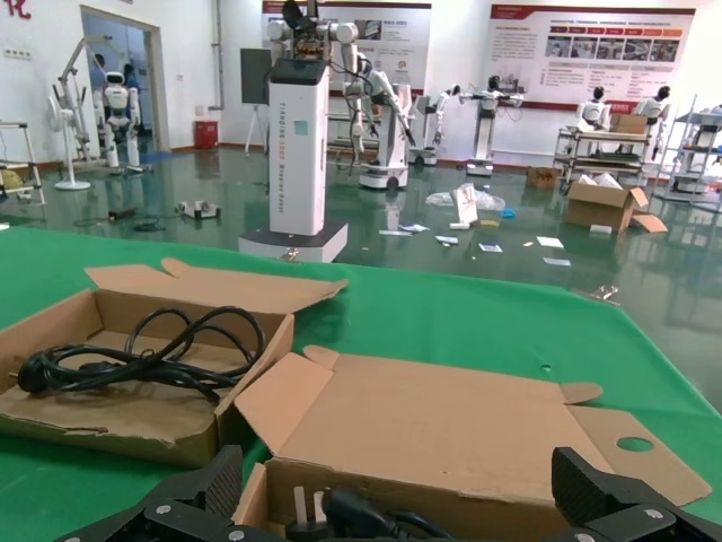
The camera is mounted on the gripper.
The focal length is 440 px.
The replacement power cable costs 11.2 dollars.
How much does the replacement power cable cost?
The replacement power cable costs 11.2 dollars.
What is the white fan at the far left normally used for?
blowing air to cool people
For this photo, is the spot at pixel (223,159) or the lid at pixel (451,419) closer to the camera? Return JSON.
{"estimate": "lid at pixel (451,419)"}
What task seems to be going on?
handling cables in cardboard boxes
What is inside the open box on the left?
a coiled black cable
